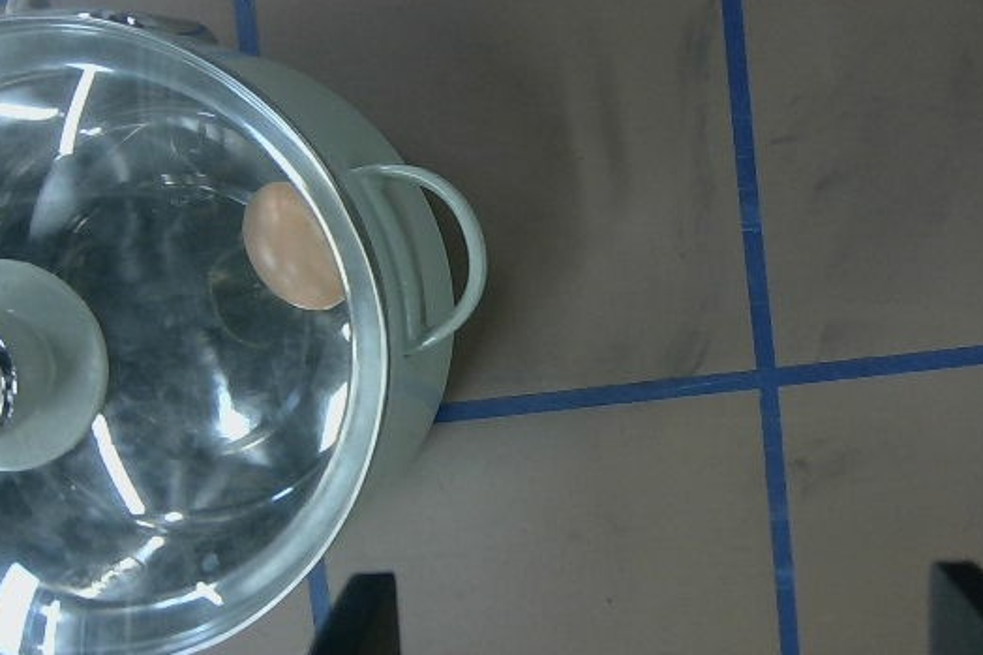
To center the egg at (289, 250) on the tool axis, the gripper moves 13.8 centimetres left and 4.5 centimetres up.
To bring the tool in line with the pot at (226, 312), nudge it left.
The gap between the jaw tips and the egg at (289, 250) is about 25.3 centimetres.
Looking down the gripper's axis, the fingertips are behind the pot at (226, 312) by 24.6 centimetres.
